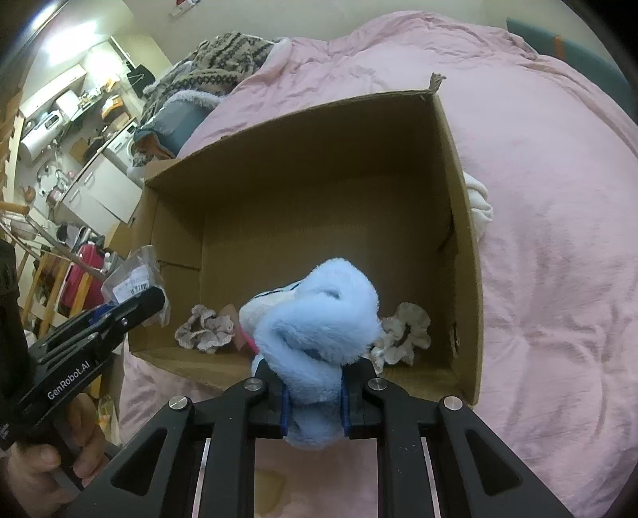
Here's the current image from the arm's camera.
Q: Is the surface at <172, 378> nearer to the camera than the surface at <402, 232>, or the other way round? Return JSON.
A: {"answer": "surface at <402, 232>"}
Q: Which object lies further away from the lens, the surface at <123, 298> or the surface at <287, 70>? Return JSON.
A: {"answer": "surface at <287, 70>"}
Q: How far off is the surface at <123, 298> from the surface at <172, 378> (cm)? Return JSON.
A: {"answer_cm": 15.3}
